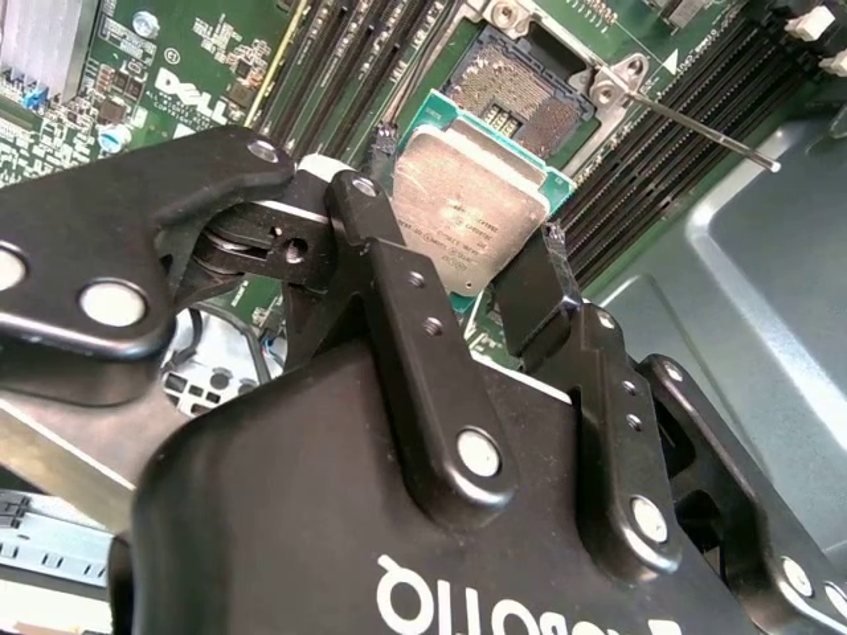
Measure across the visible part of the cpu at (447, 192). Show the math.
Real size ≈ 4.3 cm
Opposite edges: (397, 158), (523, 244)
Size in the image = √((523 − 397)² + (244 − 158)²) = 153 px
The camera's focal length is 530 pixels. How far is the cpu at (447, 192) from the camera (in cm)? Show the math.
Depth = focal length × real size ÷ size in the image = 530 × 4.3 ÷ 153 = 14.9 cm
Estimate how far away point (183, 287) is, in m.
0.102
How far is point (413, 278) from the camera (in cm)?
9.2
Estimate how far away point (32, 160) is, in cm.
20.1
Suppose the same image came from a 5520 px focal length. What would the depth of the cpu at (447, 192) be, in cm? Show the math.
Depth = focal length × real size ÷ size in the image = 5520 × 4.3 ÷ 153 = 155.1 cm
